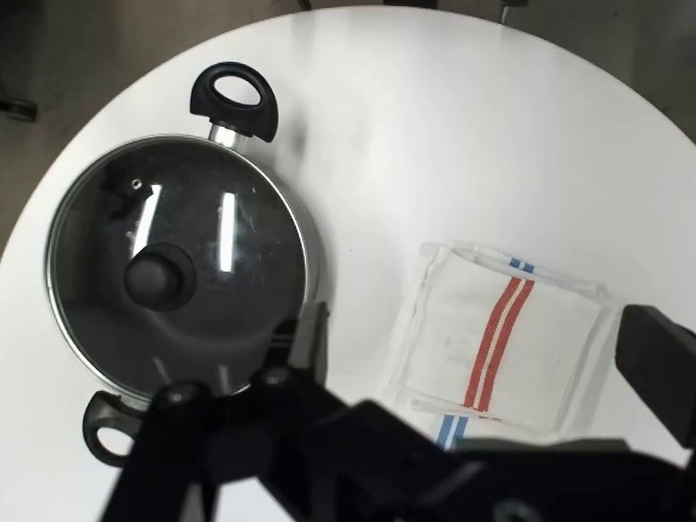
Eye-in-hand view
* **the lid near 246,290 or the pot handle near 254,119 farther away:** The lid
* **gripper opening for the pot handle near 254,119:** 0.054 meters
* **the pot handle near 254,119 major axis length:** 0.076 meters
